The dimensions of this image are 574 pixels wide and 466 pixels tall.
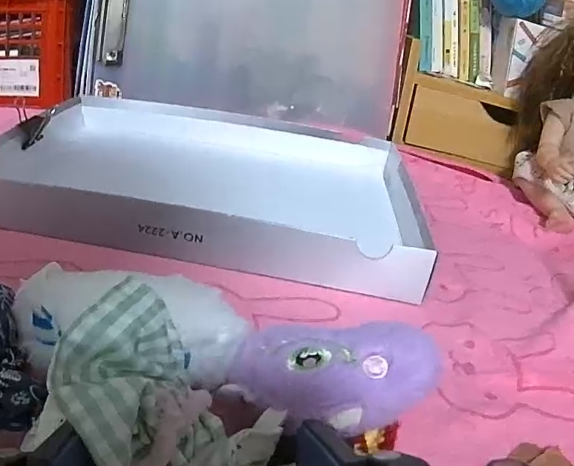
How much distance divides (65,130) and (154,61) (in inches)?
5.73

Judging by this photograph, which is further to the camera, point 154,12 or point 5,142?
point 154,12

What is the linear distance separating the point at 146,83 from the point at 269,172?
0.207m

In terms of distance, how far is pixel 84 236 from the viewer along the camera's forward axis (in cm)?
30.5

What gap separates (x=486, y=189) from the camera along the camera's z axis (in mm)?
545

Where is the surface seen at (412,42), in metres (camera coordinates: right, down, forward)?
(0.143, -0.212, 0.581)

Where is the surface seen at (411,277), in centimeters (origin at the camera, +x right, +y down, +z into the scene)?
(6.9, 2.3, 30.2)

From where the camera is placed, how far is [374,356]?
7.21 inches

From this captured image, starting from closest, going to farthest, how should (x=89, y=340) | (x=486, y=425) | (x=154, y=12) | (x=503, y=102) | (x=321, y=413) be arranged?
(x=89, y=340) < (x=321, y=413) < (x=486, y=425) < (x=154, y=12) < (x=503, y=102)

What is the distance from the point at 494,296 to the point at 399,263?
92 mm

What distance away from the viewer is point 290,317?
0.278 metres

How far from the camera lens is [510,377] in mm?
265

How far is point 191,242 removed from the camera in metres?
0.303

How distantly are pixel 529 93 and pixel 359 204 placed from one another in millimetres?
285

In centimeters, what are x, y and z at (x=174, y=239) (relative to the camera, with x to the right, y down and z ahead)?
(-6.2, 0.3, 30.2)

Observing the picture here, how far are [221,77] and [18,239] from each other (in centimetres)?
33.9

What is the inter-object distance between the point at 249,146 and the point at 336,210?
12.7 centimetres

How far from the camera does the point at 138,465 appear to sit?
12.3cm

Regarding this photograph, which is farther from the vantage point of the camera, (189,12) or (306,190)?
(189,12)

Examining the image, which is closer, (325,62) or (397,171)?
(397,171)

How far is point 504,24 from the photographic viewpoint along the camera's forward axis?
23.77 inches

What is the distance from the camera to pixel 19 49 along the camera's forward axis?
548mm

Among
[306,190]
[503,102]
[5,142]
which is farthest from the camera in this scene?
[503,102]
